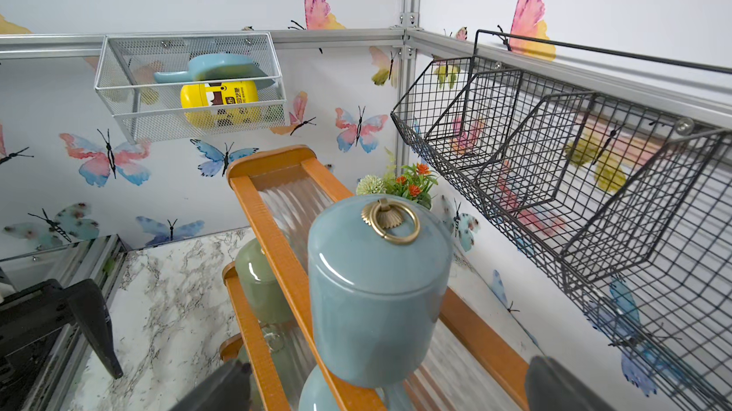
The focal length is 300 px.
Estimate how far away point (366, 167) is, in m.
0.85
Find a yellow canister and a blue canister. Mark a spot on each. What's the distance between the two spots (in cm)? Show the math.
Yellow canister: pixel (216, 93), depth: about 49.1 cm
Blue canister: pixel (380, 245), depth: about 13.4 cm
Difference across the image: about 33.6 cm
Depth difference = 49.1 - 13.4 = 35.7 cm
Straight-line distance = sqrt(difference across the image^2 + depth difference^2) = sqrt(33.6^2 + 35.7^2) = 49.0 cm
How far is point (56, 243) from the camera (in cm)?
64.8
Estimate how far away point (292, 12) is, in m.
0.61
